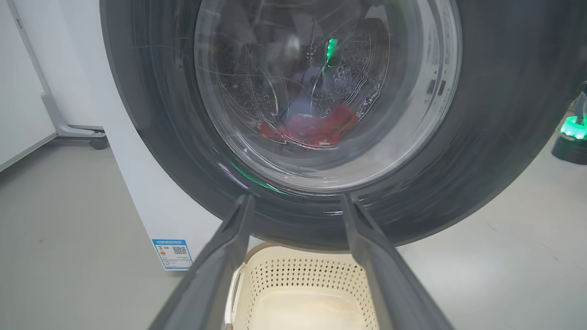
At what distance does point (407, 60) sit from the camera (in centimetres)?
30.7

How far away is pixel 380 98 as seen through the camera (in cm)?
35.6

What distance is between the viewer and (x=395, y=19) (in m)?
0.29

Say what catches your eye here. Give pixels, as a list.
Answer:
- red clothes (311, 128)
- door (481, 138)
